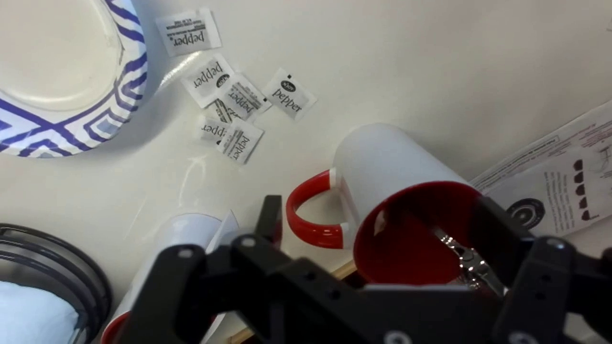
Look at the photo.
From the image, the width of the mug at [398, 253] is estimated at 8.3 centimeters.
